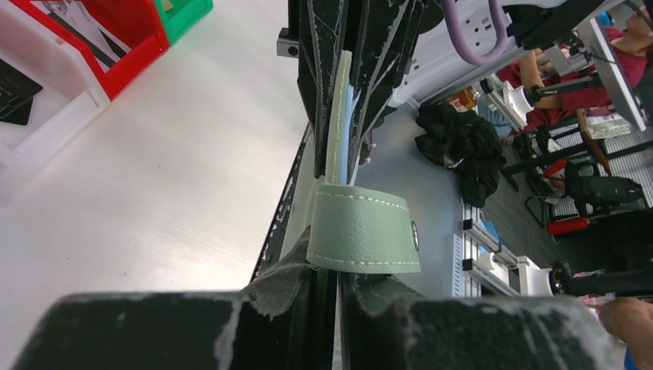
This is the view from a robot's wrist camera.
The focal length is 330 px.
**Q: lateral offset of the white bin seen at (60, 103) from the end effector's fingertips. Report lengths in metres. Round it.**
Just about 0.30 m to the left.

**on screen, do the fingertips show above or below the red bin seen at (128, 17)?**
The fingertips appear below the red bin seen at (128, 17) in the image.

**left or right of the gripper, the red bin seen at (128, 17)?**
That's left.

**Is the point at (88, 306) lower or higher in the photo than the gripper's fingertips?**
The point at (88, 306) is lower in the photo.

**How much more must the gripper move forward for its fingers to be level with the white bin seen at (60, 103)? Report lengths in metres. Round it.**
Roughly 0.23 m.

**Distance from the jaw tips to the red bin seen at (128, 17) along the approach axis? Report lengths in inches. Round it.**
14 in along the approach axis.

